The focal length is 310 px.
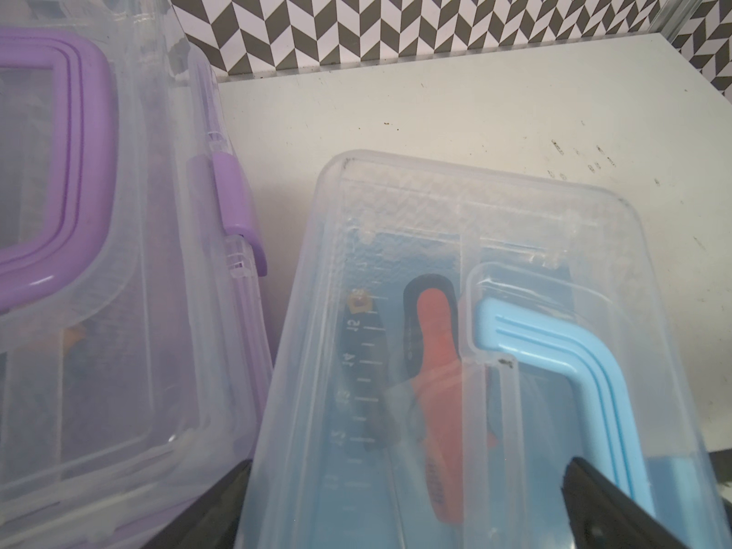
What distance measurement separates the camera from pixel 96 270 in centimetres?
10.8

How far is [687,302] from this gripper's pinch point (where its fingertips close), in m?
0.34

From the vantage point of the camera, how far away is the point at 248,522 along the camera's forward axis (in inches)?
3.35

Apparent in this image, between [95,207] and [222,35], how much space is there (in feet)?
1.04

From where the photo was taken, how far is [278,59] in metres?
0.37

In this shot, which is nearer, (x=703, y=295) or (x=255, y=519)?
(x=255, y=519)

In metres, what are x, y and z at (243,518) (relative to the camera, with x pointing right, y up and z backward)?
(-0.035, -0.065, -0.088)

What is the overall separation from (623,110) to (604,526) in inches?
20.03

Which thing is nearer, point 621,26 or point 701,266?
point 701,266

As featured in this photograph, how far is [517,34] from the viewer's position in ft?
1.42

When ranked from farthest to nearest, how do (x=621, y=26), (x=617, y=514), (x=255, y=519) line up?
(x=621, y=26)
(x=255, y=519)
(x=617, y=514)

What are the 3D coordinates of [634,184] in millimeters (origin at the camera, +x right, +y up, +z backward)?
(306, 96, -331)

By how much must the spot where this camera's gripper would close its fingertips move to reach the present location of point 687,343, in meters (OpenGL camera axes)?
(0.278, -0.003, -0.156)

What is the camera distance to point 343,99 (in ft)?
1.18

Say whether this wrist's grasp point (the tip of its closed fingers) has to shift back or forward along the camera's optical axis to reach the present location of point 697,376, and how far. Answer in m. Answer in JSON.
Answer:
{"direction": "forward", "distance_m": 0.143}

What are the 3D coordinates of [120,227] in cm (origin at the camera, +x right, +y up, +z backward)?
(-8.9, 1.6, -11.9)

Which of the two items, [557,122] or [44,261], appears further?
[557,122]

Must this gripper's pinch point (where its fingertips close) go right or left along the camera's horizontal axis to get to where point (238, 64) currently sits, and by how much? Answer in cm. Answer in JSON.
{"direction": "left", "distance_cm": 14.8}

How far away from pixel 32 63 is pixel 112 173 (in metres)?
0.07

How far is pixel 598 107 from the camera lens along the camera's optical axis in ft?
1.27

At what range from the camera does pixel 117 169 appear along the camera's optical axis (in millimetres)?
127

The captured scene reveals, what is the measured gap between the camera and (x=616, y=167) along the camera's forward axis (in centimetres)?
34.1

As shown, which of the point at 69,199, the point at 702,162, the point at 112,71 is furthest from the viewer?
the point at 702,162

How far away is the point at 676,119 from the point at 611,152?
0.15 m

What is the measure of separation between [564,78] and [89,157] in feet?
1.70

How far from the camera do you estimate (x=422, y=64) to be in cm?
39.9

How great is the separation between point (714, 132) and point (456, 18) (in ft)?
1.23
